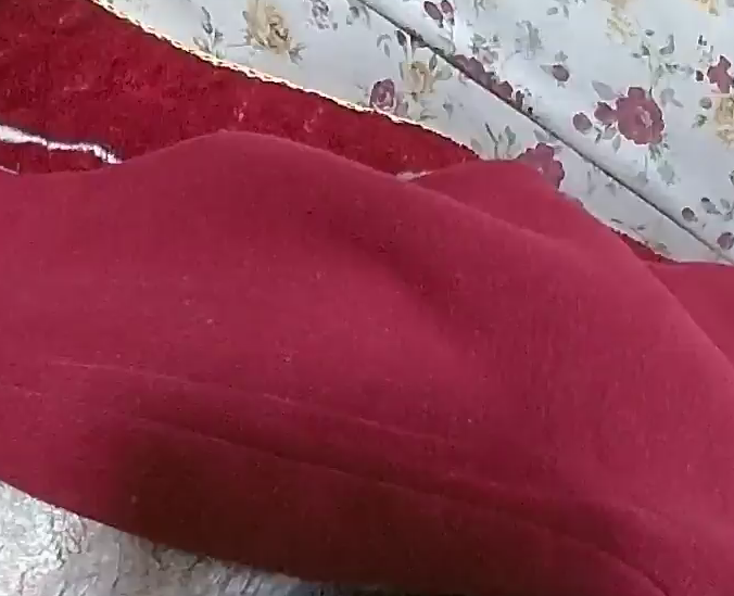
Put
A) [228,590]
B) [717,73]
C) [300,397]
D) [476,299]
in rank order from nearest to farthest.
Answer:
[228,590]
[300,397]
[476,299]
[717,73]

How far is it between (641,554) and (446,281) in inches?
2.66

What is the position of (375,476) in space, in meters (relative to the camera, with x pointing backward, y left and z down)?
(-0.107, -0.002, 0.029)

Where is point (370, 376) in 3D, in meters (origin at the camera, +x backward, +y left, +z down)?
(-0.122, -0.001, 0.014)

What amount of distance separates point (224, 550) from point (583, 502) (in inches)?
2.41

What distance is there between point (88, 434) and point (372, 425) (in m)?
0.051

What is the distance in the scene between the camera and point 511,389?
0.123 meters

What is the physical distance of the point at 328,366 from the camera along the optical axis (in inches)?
4.81

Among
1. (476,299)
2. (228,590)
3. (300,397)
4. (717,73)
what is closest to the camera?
(228,590)

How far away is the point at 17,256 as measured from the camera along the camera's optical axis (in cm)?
15.9

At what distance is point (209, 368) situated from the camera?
0.120 m

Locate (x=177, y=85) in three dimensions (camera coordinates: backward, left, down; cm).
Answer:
(-27.9, 7.8, -9.7)

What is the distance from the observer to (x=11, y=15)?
251 mm

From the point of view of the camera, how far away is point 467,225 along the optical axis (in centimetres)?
15.2

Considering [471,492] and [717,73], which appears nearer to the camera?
[471,492]

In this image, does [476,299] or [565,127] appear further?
[565,127]

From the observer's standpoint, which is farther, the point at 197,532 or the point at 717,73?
the point at 717,73

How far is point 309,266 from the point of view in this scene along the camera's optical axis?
0.482 feet

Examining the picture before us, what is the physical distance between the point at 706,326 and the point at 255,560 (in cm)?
15.9

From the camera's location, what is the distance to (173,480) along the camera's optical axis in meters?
0.106

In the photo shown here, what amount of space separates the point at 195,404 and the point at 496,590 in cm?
6.1

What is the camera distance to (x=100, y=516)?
104 millimetres

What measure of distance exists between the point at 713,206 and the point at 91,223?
26.9 cm
